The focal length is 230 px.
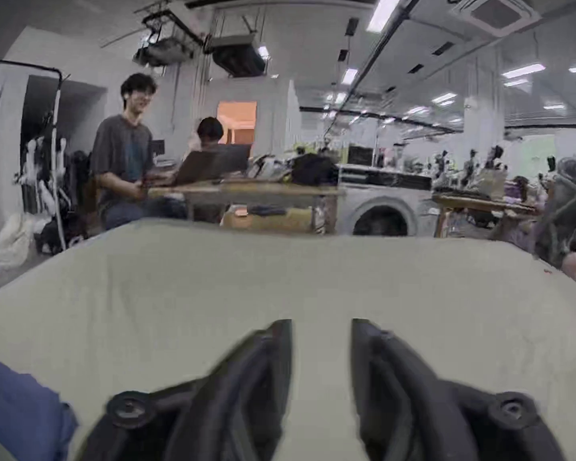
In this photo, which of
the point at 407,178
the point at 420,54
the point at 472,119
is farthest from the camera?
the point at 420,54

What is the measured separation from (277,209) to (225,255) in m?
1.22

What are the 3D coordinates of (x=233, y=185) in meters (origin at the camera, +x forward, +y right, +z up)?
(1.094, -0.272, 0.220)

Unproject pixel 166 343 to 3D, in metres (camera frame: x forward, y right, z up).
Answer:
(0.333, -0.214, -0.195)

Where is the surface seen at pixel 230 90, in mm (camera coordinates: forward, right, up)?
(5252, -1646, 3692)

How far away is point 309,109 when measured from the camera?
23.886 feet

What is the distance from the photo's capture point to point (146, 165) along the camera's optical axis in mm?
1287

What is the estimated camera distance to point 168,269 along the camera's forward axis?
1.919ft

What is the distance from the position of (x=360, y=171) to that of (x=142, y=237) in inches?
42.90

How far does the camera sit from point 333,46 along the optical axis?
5.90 m

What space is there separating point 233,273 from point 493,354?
63.2 centimetres

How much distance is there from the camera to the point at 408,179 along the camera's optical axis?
1139mm

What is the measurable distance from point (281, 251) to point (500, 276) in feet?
2.52

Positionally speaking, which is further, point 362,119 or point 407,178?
point 362,119

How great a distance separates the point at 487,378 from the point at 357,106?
8685 mm

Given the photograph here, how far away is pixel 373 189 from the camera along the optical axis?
3.830 feet

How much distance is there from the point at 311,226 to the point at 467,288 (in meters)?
0.96

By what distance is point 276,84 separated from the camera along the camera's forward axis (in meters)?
5.22

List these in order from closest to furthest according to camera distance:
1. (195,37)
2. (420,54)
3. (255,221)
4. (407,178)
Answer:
1. (407,178)
2. (255,221)
3. (195,37)
4. (420,54)

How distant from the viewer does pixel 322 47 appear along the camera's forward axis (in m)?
6.08

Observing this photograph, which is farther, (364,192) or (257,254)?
(364,192)

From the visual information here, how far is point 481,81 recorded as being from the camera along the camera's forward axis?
146.27 inches
